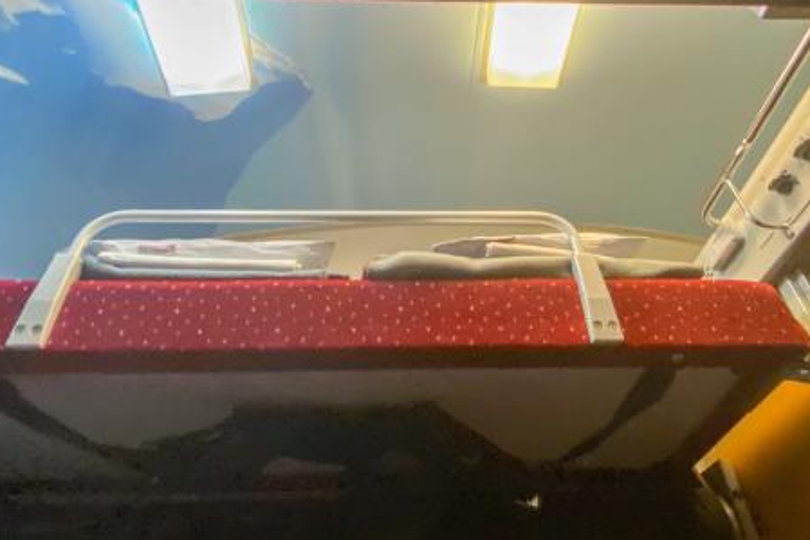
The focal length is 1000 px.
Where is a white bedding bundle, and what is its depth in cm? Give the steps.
Location: (206, 259)
Endpoints: (83, 259), (329, 259)
Apparent span = 329 - 83 = 246 px
Actual span ~ 38.0 cm
Distance from the camera = focal length * actual span / apparent span = 1000 * 38.0 / 246 = 154.5 cm
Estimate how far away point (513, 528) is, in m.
1.623
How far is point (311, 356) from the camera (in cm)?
133.1
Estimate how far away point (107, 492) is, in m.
1.644
